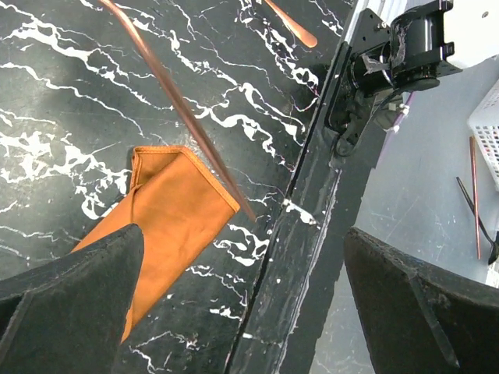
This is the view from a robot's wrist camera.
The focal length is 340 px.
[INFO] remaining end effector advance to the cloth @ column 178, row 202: 13 centimeters
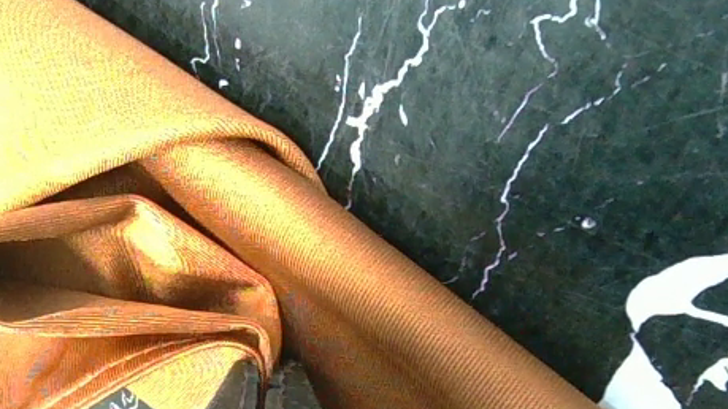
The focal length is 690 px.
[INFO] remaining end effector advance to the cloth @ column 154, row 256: 1 centimeter
